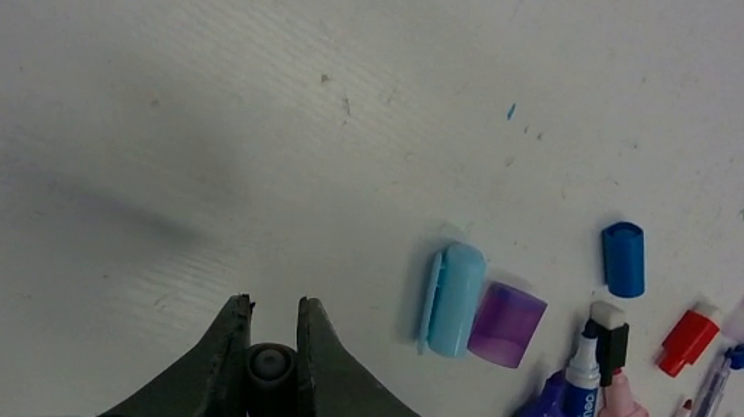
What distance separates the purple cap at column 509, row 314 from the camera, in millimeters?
227 millimeters
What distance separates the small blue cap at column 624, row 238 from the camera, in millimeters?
239 millimeters
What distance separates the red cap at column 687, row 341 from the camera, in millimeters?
278 millimeters
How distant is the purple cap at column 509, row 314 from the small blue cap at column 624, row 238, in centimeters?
6.3 centimeters
